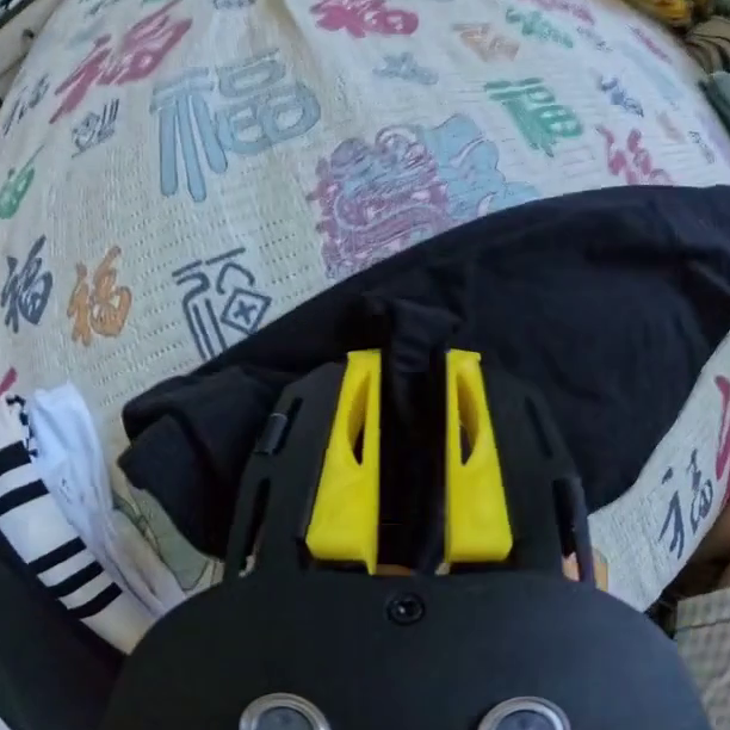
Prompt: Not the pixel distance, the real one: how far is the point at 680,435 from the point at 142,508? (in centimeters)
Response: approx. 40.7 centimeters

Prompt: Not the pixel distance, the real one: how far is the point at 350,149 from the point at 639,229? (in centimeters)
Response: approx. 23.9 centimeters

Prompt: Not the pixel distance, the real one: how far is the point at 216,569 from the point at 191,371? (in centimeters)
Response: approx. 11.7 centimeters

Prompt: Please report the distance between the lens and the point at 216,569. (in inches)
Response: approx. 6.8 inches

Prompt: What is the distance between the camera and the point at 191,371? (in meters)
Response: approx. 0.184 meters

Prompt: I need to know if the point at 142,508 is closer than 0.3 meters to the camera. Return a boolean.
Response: true

